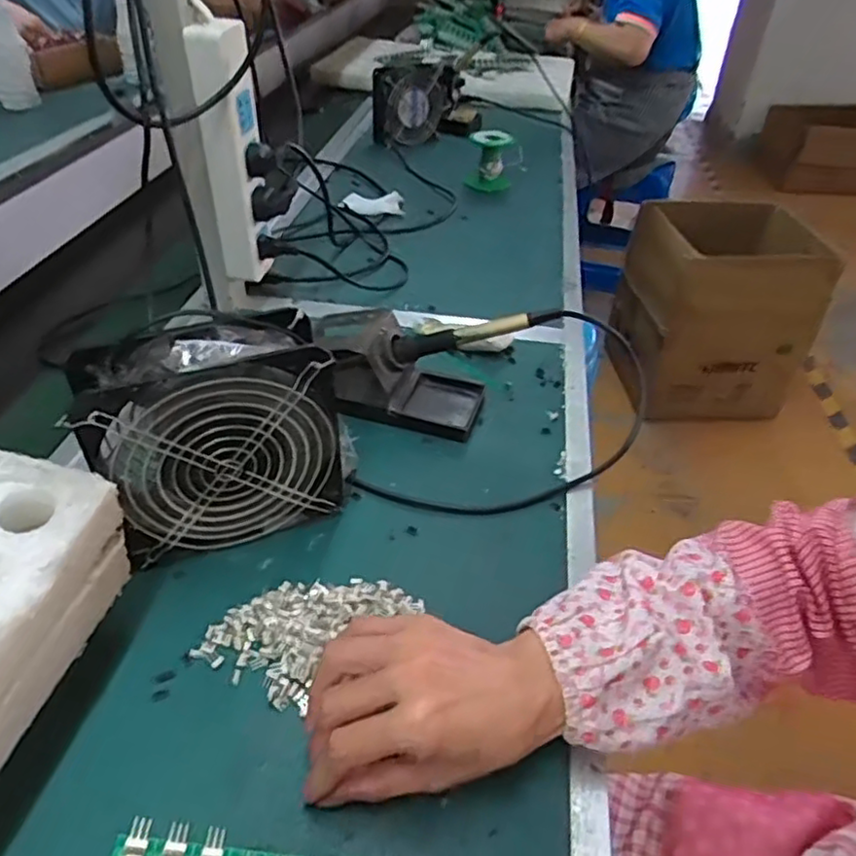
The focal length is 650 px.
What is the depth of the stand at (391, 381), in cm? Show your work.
Edges: (320, 346), (483, 386)
Physical size ≈ 14.4 cm
Size in pixels = √((483 - 320)² + (386 - 346)²) = 168 px
Depth = focal length × physical size / size in pixels = 650 × 14.4 / 168 = 55.7 cm
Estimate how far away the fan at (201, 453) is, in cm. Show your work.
Edges: (57, 425), (333, 362)
Physical size ≈ 18.6 cm
Size in pixels = √((333 - 57)² + (425 - 362)²) = 283 px
Depth = focal length × physical size / size in pixels = 650 × 18.6 / 283 = 42.7 cm
